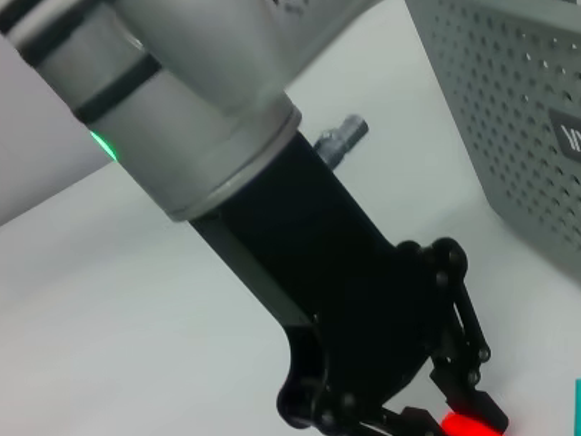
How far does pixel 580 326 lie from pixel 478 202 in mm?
118

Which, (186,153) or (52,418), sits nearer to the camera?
(186,153)

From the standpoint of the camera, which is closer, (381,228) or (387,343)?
(387,343)

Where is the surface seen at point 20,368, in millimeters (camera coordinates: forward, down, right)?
(553, 95, -170)

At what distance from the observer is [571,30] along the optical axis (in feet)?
0.86

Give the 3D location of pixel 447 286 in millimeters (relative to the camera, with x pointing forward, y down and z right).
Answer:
(307, 25, 56)

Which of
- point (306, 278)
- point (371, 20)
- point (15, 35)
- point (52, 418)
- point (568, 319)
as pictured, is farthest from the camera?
point (371, 20)

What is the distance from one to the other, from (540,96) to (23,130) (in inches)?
21.26

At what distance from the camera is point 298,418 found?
0.29 metres

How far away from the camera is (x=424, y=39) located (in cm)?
40.0

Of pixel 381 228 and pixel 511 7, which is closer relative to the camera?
pixel 511 7

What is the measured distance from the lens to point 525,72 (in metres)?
0.32

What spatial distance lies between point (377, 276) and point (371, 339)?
2.1cm

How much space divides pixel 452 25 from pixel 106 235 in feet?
1.20

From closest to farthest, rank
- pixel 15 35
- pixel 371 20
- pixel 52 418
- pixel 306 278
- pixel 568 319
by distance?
pixel 15 35
pixel 306 278
pixel 568 319
pixel 52 418
pixel 371 20

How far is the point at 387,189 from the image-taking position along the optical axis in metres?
0.53

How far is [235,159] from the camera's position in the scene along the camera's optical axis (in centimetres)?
25.3

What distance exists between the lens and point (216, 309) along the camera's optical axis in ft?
1.66

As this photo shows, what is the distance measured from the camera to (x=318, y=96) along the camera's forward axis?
0.67 m

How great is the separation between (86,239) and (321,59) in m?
0.24

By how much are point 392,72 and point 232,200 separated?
1.363 feet

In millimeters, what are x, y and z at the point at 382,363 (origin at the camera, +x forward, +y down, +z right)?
(291, 49, 31)

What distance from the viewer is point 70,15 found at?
0.23 metres
